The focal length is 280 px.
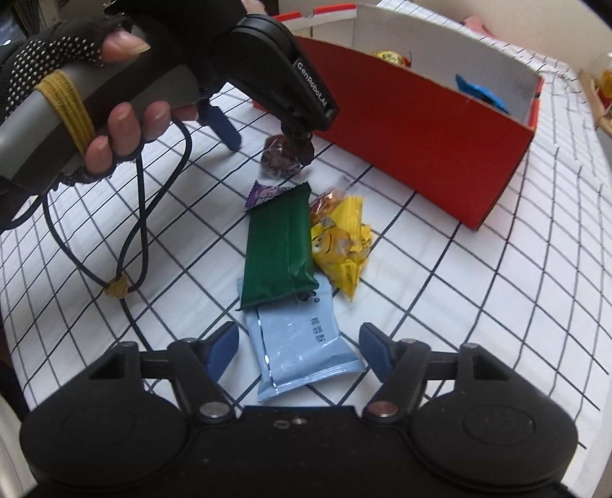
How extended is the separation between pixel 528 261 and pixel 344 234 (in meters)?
0.179

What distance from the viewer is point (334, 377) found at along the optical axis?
163 millimetres

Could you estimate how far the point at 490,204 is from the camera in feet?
0.582

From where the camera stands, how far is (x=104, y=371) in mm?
68

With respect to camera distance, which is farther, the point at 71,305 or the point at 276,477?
the point at 71,305

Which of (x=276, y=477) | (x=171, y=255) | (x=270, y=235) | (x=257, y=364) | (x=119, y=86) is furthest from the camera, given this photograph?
(x=171, y=255)

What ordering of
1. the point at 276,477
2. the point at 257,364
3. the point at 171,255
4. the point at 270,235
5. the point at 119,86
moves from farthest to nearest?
the point at 171,255 > the point at 270,235 > the point at 257,364 > the point at 119,86 > the point at 276,477

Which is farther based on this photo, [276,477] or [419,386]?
[419,386]

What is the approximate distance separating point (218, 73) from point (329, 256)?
0.424 feet

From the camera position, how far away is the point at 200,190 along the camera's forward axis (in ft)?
0.792

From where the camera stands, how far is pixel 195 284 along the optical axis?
0.647ft

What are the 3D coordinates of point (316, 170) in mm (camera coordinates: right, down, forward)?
(14, -81, 247)

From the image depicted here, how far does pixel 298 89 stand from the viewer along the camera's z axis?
5.37 inches

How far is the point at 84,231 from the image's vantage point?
228 mm

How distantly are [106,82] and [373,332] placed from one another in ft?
0.567

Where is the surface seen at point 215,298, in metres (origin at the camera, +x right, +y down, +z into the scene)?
(-0.059, 0.026, 0.192)

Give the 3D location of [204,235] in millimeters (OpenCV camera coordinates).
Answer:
(-76, -21, 217)

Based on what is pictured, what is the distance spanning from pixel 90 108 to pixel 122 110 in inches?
0.70

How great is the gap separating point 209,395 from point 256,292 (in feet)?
0.356

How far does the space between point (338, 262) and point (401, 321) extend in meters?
0.060

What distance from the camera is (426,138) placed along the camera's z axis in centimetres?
18.0

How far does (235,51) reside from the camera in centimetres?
11.6

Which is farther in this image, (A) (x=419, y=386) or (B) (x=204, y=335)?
(B) (x=204, y=335)
